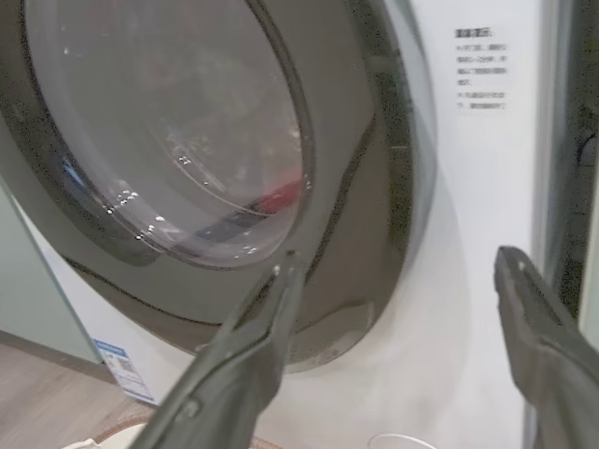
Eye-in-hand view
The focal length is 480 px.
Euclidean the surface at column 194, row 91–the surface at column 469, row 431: 395 mm
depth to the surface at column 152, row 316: 539 mm
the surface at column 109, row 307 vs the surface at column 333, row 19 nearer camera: the surface at column 333, row 19
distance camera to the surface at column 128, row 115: 487 mm
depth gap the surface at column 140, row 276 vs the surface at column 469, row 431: 97 mm
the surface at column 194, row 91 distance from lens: 420 mm
